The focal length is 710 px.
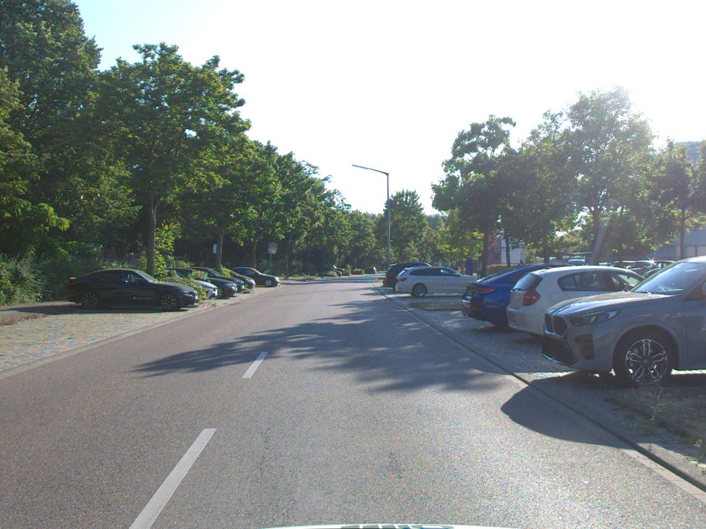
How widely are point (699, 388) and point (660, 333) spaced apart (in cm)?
116

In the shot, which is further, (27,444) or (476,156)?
(476,156)

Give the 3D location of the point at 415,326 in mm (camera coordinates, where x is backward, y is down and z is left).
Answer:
(-18404, 1534, -1623)

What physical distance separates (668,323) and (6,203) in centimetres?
2464

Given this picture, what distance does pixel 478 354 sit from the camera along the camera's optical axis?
12.6 m

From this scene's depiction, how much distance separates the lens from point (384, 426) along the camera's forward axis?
6.86 metres

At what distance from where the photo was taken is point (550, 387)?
8.98 m

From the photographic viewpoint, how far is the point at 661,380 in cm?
823

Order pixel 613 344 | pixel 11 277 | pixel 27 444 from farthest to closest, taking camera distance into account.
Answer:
1. pixel 11 277
2. pixel 613 344
3. pixel 27 444

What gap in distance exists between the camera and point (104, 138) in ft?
91.9

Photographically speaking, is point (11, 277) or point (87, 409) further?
point (11, 277)

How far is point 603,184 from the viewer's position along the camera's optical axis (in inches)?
1068

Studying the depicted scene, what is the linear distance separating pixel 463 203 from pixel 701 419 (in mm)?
19923

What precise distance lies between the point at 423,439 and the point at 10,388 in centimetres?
620

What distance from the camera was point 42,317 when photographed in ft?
74.9

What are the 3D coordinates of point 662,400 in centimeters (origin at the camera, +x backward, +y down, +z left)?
(-770, 141, -335)

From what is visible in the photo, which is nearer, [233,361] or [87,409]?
[87,409]

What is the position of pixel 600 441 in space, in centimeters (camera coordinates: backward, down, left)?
(-642, 152, -224)

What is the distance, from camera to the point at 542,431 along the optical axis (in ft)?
22.0

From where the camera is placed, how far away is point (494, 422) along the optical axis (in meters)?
7.15

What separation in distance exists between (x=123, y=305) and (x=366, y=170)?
98.9ft

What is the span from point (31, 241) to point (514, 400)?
2757 centimetres

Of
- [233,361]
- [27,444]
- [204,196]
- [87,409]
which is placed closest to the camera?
[27,444]
